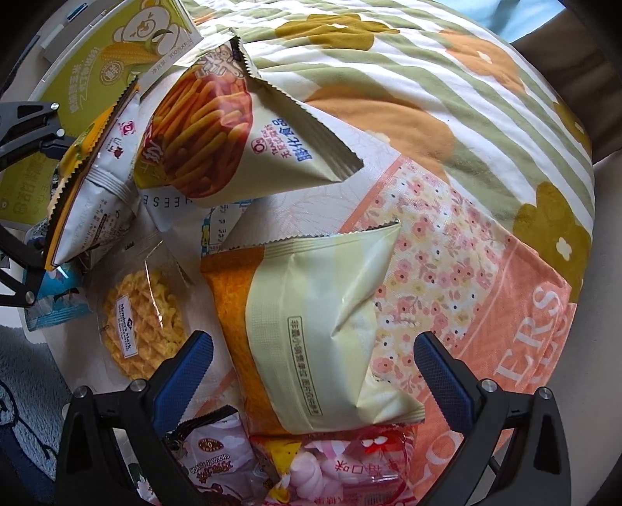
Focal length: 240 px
The point at (406, 139) lies at roughly 32 cm from the camera.
Checking the point at (359, 341) against the point at (418, 87), the one with less depth is the point at (359, 341).
Behind the point at (147, 184), at a greater camera distance, sits the point at (426, 129), by 23 cm.
The distance between the camera and the point at (403, 186) comes out to 14 cm.
From where the picture was taken, the point at (297, 315) is about 9 cm away.
